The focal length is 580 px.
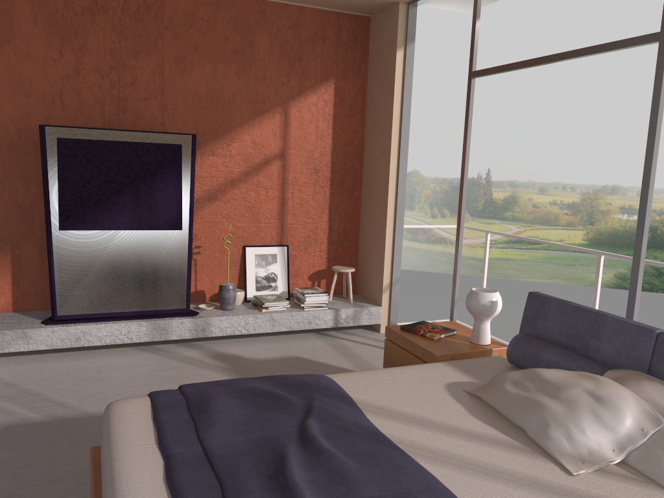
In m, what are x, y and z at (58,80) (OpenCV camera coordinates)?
(-2.29, -1.41, 4.82)

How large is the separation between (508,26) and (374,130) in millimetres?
17369

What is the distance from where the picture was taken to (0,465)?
3029 mm

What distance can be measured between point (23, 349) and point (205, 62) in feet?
9.47

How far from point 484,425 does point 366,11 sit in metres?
4.50

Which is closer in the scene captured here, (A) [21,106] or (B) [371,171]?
(A) [21,106]

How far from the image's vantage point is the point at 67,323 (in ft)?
15.3

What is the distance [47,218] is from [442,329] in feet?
10.4

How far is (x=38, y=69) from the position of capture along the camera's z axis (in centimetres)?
475

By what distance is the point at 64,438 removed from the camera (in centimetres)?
335

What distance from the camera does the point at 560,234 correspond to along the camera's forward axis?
21.0 m

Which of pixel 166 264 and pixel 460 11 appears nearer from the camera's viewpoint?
pixel 166 264

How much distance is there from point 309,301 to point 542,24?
1874 cm

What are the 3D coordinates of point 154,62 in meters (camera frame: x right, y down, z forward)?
(-1.57, -1.65, 5.09)

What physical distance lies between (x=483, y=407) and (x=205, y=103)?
3.86 metres

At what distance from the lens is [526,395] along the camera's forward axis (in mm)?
2494

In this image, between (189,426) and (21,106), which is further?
(21,106)

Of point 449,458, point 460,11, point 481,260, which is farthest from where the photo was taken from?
point 481,260

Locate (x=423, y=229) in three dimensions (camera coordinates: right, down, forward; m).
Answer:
(3.55, -0.77, 22.43)

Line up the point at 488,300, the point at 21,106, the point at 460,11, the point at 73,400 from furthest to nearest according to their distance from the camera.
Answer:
the point at 460,11
the point at 21,106
the point at 73,400
the point at 488,300

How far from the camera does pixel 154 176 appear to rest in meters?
4.83

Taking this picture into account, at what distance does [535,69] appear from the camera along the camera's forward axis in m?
20.6

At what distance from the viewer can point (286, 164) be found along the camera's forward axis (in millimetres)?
5710
